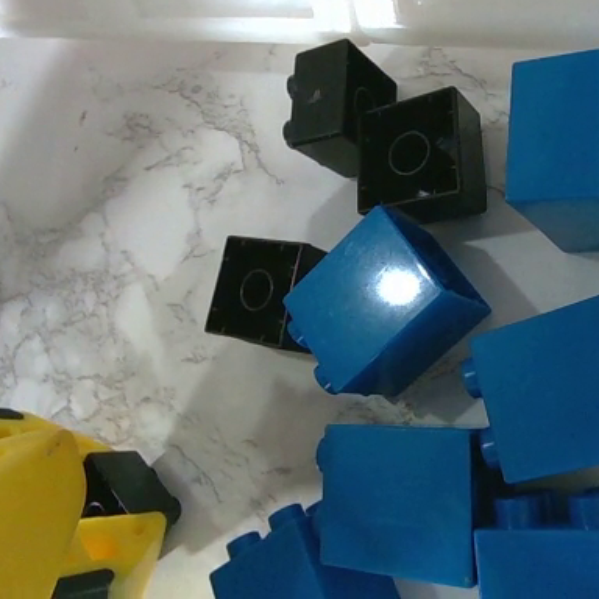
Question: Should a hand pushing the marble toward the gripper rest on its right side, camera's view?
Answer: No.

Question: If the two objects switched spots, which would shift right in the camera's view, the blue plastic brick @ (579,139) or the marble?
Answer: The marble.

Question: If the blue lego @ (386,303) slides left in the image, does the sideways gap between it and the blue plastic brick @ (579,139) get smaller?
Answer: No.

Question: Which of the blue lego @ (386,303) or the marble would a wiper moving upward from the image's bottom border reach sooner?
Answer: The blue lego.

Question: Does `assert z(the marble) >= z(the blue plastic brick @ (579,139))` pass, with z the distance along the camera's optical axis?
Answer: Yes.

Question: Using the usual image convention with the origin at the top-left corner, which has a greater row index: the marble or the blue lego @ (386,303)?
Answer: The blue lego.

